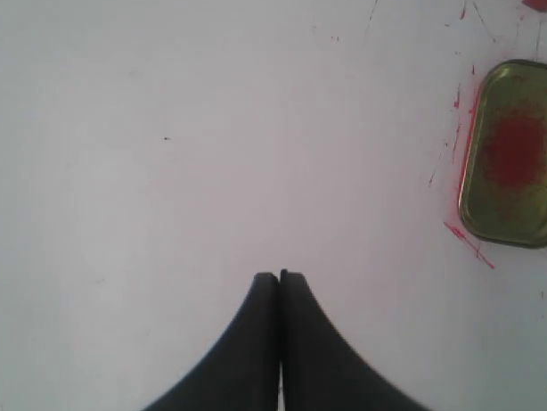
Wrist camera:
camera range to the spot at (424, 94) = 32.2 centimetres
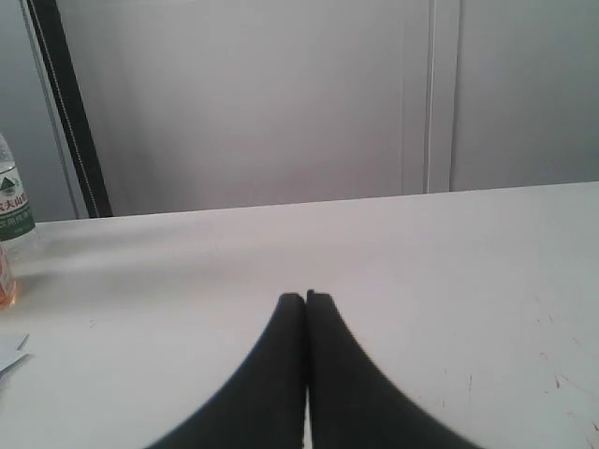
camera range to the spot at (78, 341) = 46.7 centimetres
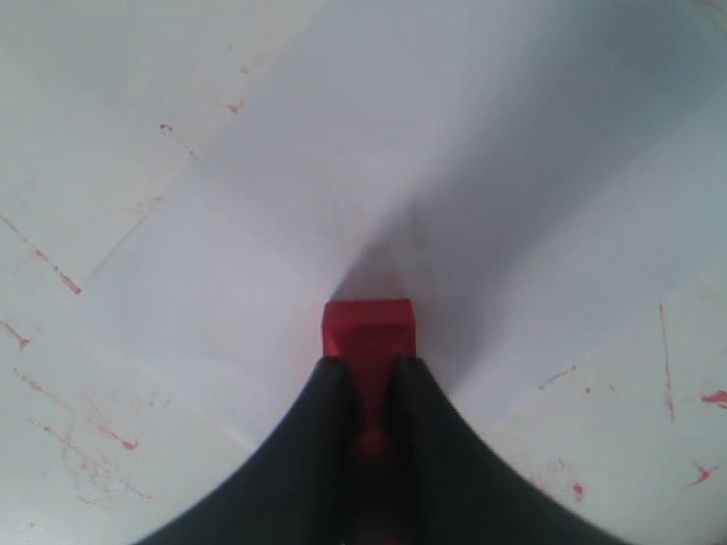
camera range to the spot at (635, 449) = 15.1 centimetres
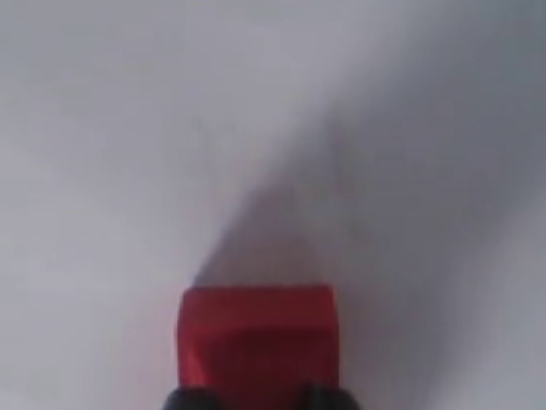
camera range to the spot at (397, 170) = 13.4 centimetres
